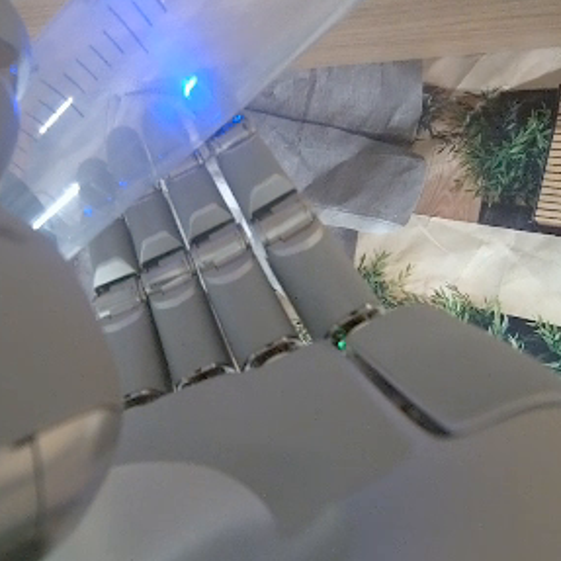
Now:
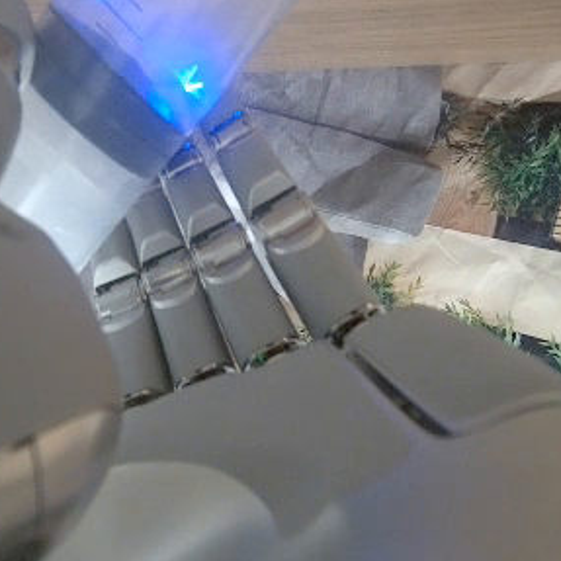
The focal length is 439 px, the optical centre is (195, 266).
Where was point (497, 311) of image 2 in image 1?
[485, 295]
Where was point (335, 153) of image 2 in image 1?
[323, 149]
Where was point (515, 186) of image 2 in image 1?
[496, 172]
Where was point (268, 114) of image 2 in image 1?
[258, 114]
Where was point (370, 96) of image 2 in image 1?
[355, 92]
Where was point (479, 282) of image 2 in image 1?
[467, 267]
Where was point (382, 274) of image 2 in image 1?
[372, 264]
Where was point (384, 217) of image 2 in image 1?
[372, 209]
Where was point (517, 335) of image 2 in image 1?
[505, 317]
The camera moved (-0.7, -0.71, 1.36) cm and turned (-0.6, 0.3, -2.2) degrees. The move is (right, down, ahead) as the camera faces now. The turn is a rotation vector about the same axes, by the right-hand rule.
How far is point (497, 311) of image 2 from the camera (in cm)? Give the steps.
In image 1: (485, 295)
Lens distortion: small
Without the rotation = (485, 295) rotated by (0.6, -0.3, 2.2) degrees = (480, 301)
Parallax in x = 480 - 497 = -17 px
Pixels from centre = 480 - 195 = 285 px
Depth = (focal length × move right - pixels from centre × move ahead) / parallax = (439 × (-0.7) - 285 × 1.36) / (-17) = (-307.3 - 387.6) / (-17) = -694.9 / (-17) = 40.9 cm
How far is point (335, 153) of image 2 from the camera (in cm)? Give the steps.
In image 1: (323, 149)
Lens distortion: small, but non-square pixels can throw off triangulation
Depth ≈ 50.4 cm
